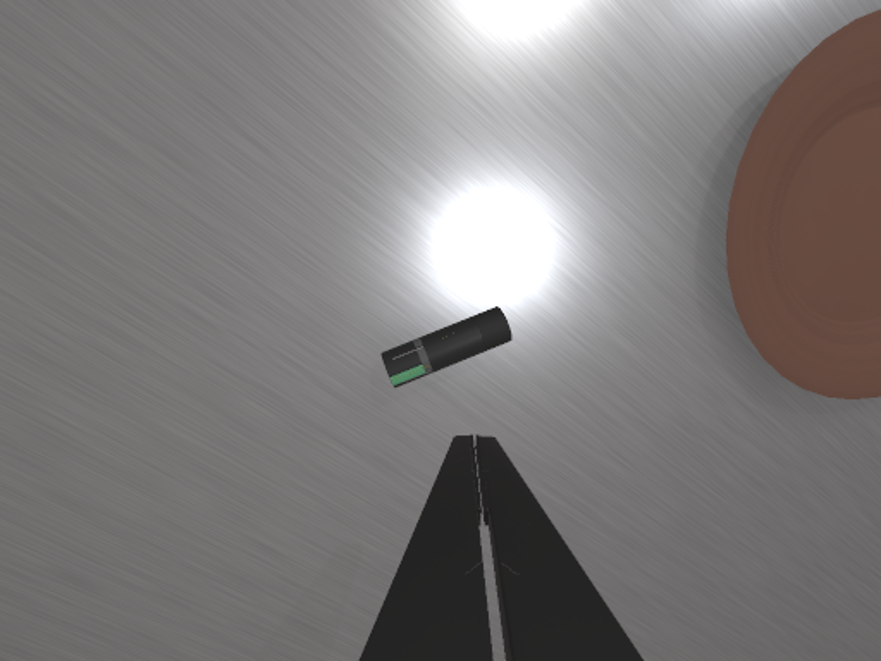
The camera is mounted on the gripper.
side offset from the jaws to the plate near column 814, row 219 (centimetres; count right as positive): 22.1
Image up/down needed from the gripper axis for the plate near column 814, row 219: up
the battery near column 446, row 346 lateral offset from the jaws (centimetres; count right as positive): -0.9
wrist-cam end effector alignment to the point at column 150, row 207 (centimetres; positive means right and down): [-15.6, -7.4]
